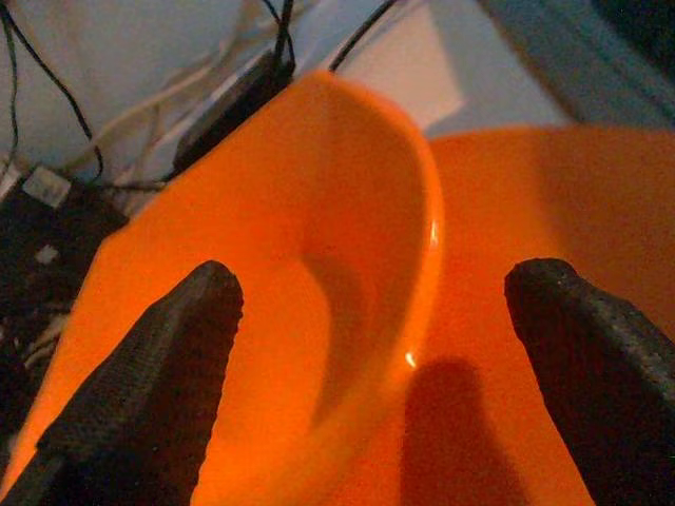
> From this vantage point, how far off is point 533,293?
8.9 cm
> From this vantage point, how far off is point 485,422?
10.8 cm
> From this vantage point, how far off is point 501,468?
10.2 cm
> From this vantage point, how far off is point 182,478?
7.0 cm
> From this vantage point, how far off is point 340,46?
37.2 cm
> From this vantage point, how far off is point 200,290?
8.5 cm
